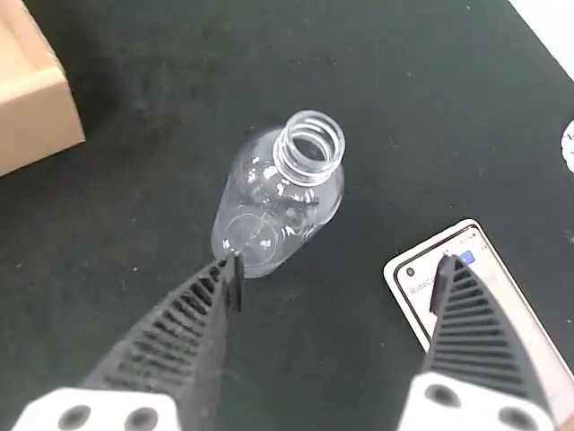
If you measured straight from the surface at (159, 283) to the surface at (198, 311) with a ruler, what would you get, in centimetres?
9.9 centimetres
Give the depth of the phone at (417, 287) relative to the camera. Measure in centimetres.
23.0 centimetres
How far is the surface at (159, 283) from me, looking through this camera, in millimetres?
198 millimetres
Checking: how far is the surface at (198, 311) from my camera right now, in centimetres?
10.7 centimetres
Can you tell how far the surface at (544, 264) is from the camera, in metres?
0.256 metres
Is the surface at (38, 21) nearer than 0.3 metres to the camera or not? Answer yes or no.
Yes
